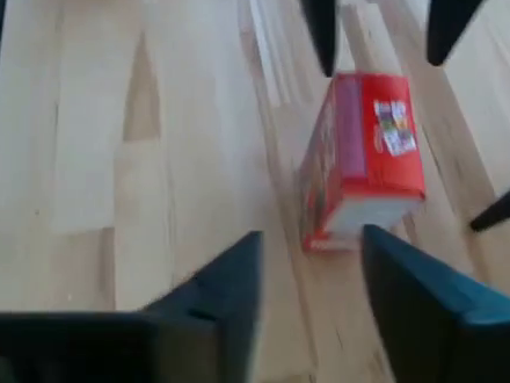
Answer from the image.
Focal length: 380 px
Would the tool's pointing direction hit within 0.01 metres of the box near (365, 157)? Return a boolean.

false

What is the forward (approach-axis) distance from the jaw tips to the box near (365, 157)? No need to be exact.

0.08 metres ahead.

